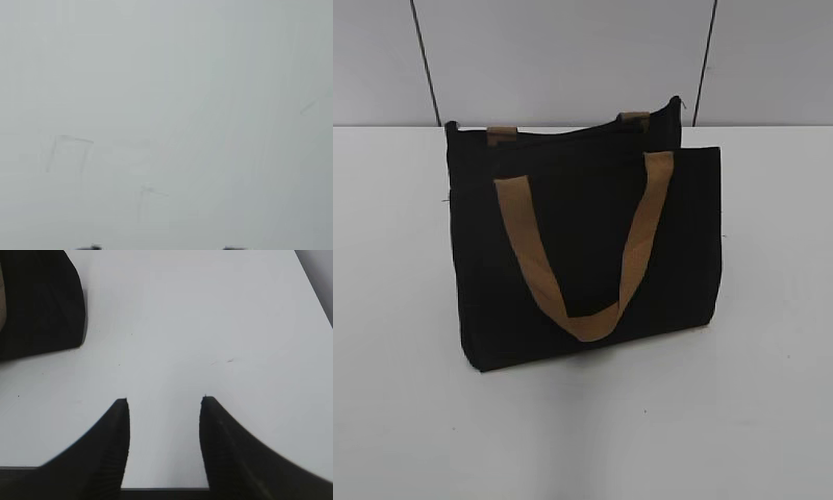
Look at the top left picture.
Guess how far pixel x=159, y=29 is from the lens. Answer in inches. 21.9 in.
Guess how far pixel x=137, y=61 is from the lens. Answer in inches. 20.4 in.
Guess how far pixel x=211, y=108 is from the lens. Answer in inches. 19.2 in.
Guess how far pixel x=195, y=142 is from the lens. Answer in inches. 18.0 in.
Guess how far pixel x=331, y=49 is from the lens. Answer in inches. 22.5 in.
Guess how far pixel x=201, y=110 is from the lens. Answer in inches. 19.0 in.
